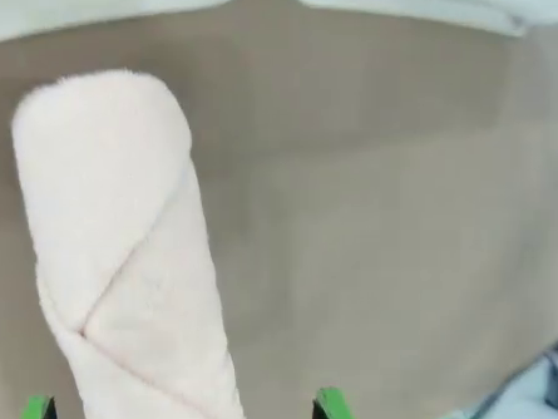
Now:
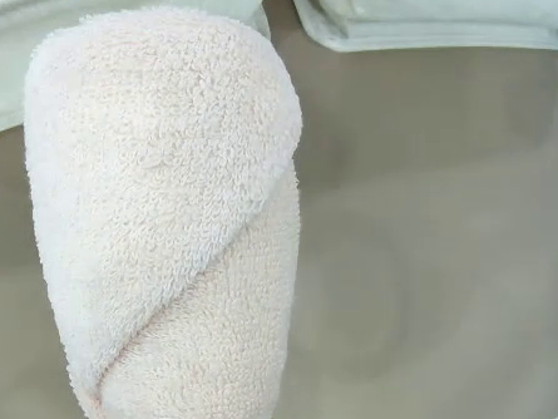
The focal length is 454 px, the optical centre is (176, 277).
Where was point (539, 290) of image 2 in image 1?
[482, 268]
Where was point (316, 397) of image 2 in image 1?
[274, 385]
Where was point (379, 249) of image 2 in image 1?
[341, 225]
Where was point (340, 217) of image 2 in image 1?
[304, 189]
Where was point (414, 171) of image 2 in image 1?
[378, 143]
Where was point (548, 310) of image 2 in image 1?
[488, 287]
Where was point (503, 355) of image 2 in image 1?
[448, 332]
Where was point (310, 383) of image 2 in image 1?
[268, 371]
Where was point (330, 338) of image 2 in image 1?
[290, 321]
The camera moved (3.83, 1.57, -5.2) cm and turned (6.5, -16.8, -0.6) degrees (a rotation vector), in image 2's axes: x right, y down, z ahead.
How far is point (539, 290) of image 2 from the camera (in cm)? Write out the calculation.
In image 1: (482, 268)
Lens distortion: too large to triangulate
Depth by eye: about 27.0 cm
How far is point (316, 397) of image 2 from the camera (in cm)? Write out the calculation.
In image 1: (274, 385)
Lens distortion: too large to triangulate
Depth by eye: about 27.3 cm
